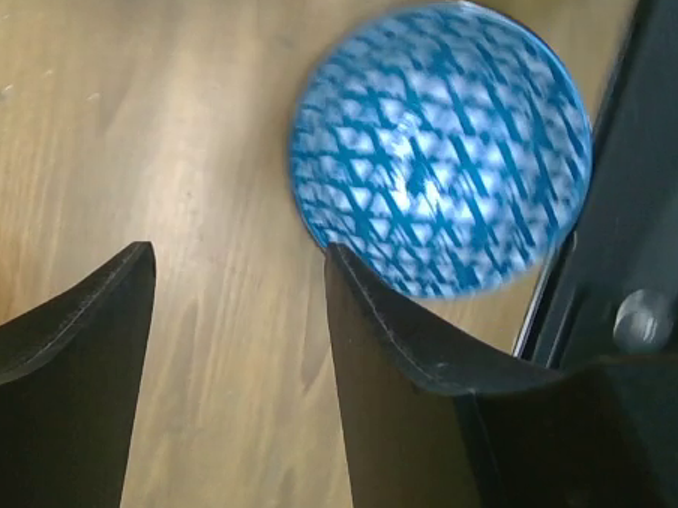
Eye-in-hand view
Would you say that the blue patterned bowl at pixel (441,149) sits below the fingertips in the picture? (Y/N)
N
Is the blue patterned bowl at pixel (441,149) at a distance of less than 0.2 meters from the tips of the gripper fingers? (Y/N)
Y
